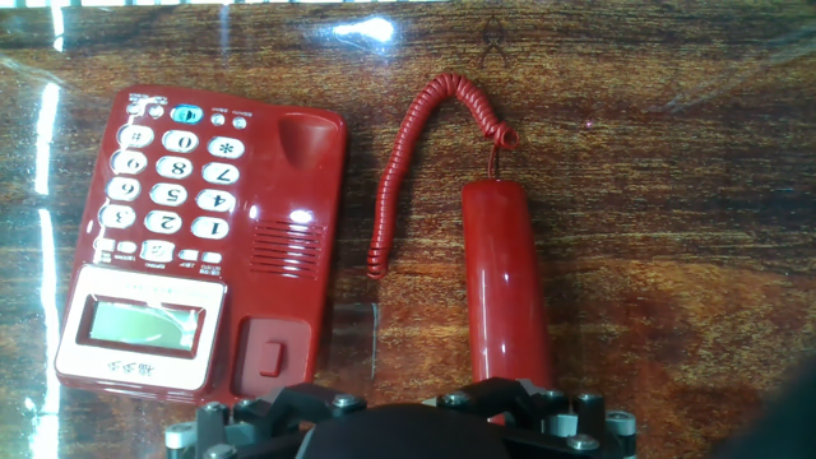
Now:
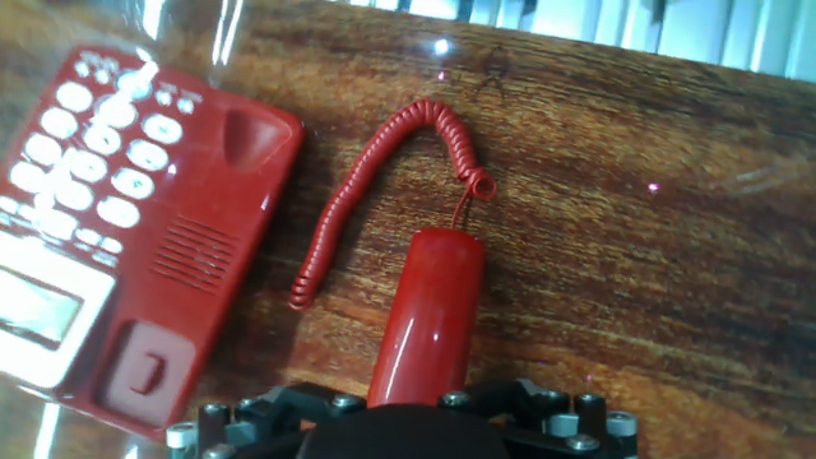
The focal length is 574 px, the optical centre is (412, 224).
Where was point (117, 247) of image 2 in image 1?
[218, 258]
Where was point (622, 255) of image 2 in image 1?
[630, 168]
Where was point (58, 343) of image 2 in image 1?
[193, 352]
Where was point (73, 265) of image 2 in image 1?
[183, 282]
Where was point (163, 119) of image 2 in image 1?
[224, 139]
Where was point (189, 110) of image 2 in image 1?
[244, 126]
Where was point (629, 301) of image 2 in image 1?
[644, 204]
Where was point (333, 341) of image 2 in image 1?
[411, 297]
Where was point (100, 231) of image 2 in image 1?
[197, 248]
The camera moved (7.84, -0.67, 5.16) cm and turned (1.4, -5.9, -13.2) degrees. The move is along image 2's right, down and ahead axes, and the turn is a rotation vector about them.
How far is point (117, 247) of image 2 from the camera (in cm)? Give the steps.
Same point in image 1: (218, 258)
Lens distortion: small
Without the rotation = (218, 258) rotated by (-1.4, 5.9, 13.2) degrees = (277, 233)
Disparity in x = 277 - 117 = 160 px
Pixels from centre = 277 - 412 = -135 px
Depth = (focal length × move right - pixels from centre × move ahead) / disparity = (574 × 7.84 - (-135) × 5.16) / 160 = (4500.16 - (-696.6)) / 160 = 5196.76 / 160 = 32.5 cm
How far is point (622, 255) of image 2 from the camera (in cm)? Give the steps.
Same point in image 1: (630, 168)
Lens distortion: small
Without the rotation = (630, 168) rotated by (-1.4, 5.9, 13.2) degrees = (706, 240)
Disparity in x = 706 - 622 = 84 px
Pixels from centre = 706 - 412 = 294 px
Depth = (focal length × move right - pixels from centre × move ahead) / disparity = (574 × 7.84 - 294 × 5.16) / 84 = (4500.16 - 1517.04) / 84 = 2983.12 / 84 = 35.5 cm
